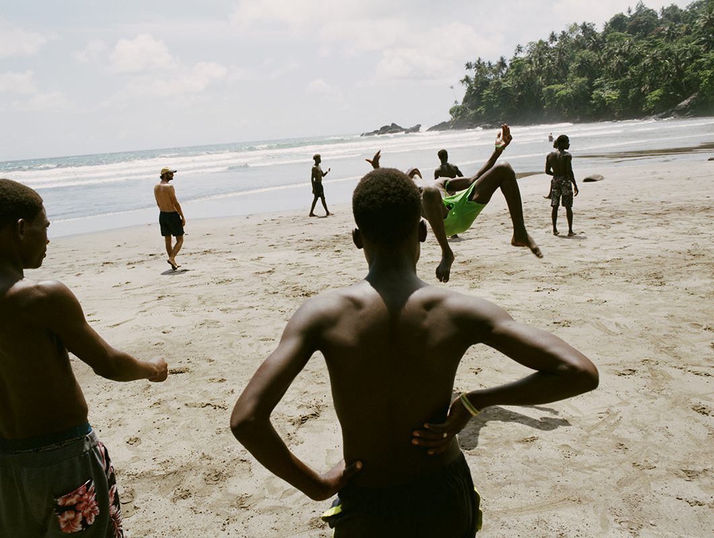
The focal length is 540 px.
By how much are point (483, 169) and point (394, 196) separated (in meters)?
4.43

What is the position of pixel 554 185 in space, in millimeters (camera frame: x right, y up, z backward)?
(4020, 1702, -11000)

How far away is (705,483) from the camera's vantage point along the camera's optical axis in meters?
3.31

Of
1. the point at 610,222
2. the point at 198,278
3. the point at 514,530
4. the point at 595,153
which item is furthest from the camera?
the point at 595,153

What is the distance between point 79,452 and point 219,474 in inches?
69.3

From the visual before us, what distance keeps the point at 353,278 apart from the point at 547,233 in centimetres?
472

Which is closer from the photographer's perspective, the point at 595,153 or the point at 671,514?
the point at 671,514

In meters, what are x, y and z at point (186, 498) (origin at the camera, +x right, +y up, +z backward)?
(-1.10, -1.48, -3.49)

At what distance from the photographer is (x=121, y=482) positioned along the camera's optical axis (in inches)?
145

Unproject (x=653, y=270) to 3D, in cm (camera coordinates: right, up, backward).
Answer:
(426, -1, -779)

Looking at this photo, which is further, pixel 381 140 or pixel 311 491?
pixel 381 140

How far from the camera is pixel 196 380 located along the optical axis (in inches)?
207

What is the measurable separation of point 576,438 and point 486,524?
1180 mm

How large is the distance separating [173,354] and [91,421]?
1.42 m

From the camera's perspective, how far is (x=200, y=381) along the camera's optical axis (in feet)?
17.1

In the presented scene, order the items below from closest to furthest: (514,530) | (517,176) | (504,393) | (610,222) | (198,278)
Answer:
(504,393) → (514,530) → (198,278) → (610,222) → (517,176)

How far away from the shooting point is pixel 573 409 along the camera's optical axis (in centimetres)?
430

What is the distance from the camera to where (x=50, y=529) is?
6.80 feet

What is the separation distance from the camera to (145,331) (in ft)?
22.4

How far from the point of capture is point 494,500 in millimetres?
3303

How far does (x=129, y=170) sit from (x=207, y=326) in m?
36.3

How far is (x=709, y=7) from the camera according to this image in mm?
70812
